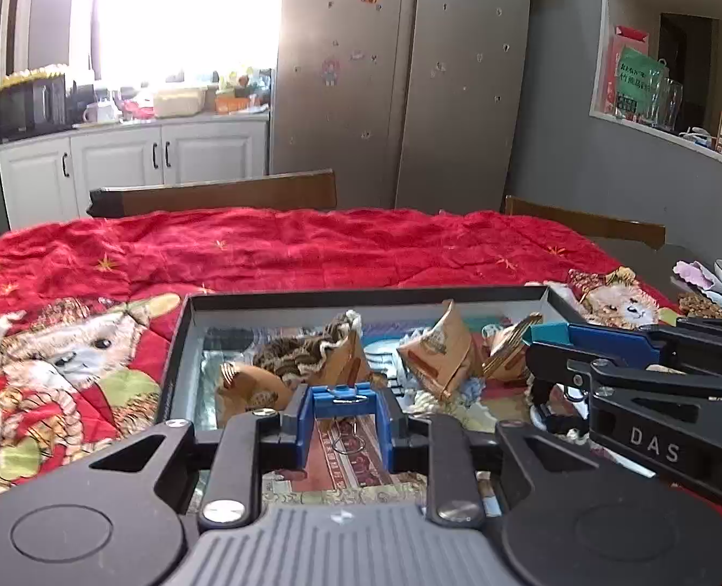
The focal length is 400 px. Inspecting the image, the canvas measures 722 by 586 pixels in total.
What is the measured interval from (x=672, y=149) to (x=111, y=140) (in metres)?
2.04

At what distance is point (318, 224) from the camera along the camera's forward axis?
1.710 ft

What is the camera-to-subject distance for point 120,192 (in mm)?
613

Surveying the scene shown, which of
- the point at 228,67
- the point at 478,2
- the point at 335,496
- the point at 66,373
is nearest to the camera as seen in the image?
the point at 335,496

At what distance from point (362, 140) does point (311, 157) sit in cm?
18.5

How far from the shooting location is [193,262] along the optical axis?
40.4 centimetres

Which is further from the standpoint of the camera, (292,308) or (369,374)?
(292,308)

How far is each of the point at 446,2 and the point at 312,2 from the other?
469 mm

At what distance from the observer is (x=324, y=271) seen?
418 mm

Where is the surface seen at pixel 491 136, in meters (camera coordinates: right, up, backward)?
(0.504, 0.602, -1.409)

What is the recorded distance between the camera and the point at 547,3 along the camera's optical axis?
1.15m

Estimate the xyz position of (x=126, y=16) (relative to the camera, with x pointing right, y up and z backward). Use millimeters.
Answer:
(-1227, 1484, -1485)

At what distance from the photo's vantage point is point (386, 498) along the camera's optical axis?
0.637ft

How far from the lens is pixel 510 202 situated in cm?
72.1

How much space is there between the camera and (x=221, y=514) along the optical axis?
57mm

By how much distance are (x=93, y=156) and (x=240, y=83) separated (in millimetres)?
741

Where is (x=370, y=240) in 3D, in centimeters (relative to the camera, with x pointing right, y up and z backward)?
(1.2, 6.6, -50.3)

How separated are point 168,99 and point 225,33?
0.54 metres

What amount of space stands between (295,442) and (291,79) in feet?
4.32

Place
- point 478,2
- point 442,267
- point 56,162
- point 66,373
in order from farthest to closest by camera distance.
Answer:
1. point 56,162
2. point 478,2
3. point 442,267
4. point 66,373

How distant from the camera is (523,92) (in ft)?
4.59

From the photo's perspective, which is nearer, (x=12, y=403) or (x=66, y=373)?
(x=12, y=403)

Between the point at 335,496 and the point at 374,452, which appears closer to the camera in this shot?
the point at 335,496
